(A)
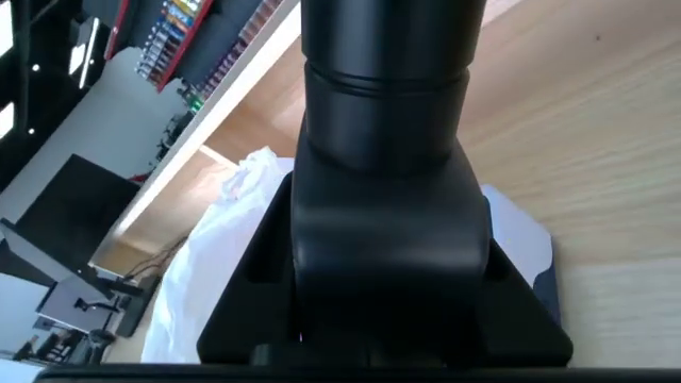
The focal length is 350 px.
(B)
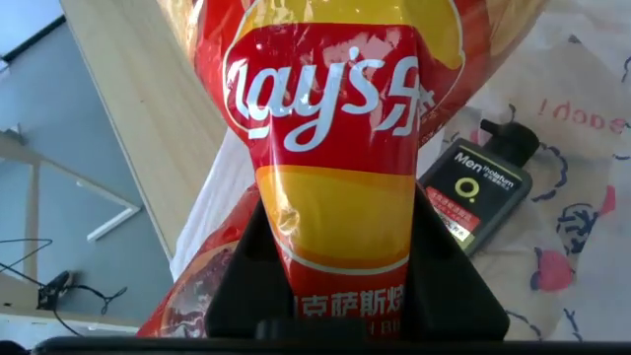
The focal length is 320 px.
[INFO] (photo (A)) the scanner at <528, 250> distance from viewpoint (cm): 17.7
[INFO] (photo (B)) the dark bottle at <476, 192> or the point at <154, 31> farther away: point at <154, 31>
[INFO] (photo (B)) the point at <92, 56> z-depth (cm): 57.5
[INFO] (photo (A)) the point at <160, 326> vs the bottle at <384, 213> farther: point at <160, 326>
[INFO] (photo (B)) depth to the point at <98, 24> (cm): 63.5
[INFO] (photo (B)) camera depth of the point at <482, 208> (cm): 22.4
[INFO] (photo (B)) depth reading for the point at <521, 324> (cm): 20.8
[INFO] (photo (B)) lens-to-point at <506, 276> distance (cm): 22.8
